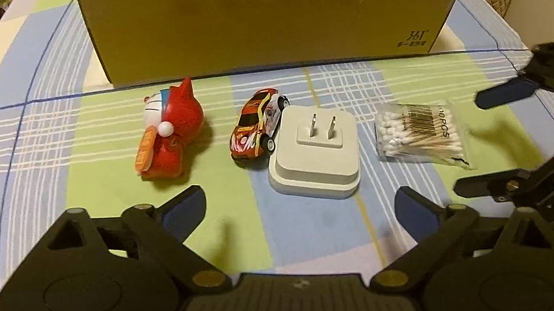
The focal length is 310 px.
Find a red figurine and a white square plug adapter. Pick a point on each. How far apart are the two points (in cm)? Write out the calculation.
Red figurine: at (173, 114), depth ~ 19.4 cm
White square plug adapter: at (315, 157), depth ~ 20.5 cm
Offset across the image ~ 9.7 cm
Depth offset = 20.5 - 19.4 = 1.1 cm
Straight-line distance = sqrt(offset across the image**2 + depth offset**2) = sqrt(9.7**2 + 1.1**2) = 9.8 cm
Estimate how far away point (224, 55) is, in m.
0.26
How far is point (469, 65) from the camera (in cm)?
34.1
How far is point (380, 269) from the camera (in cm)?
18.6
